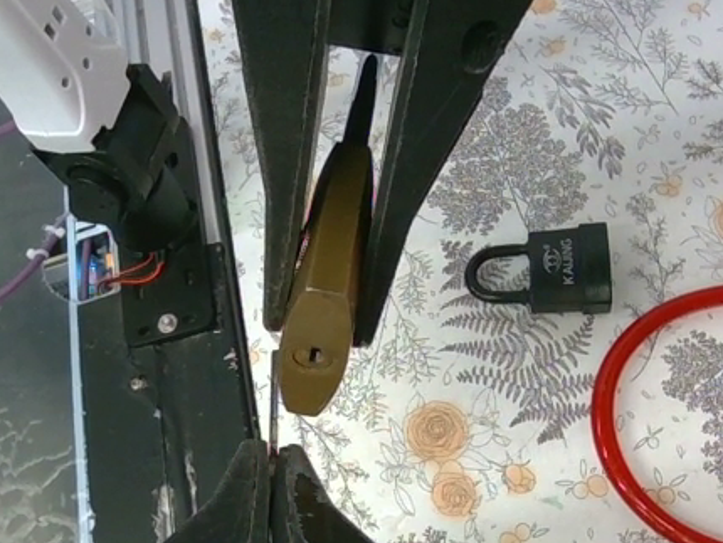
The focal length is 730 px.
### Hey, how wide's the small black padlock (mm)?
That'd be about 52 mm.

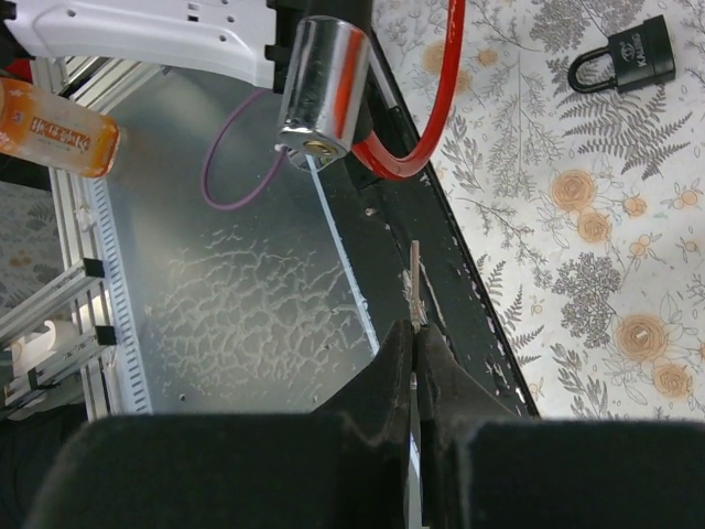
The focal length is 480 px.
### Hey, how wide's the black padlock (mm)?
That'd be about 53 mm.

